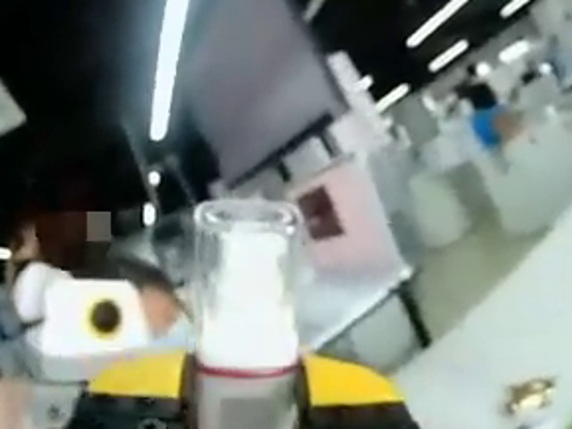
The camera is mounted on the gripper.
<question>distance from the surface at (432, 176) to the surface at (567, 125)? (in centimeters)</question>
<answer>149.9</answer>
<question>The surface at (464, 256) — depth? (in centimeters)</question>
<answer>330.5</answer>
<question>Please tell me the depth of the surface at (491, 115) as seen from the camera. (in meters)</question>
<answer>2.840</answer>
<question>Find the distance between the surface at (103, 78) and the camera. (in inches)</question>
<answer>122.4</answer>
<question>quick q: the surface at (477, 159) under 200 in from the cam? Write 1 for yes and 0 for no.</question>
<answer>1</answer>
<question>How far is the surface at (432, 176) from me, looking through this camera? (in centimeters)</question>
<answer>355.8</answer>
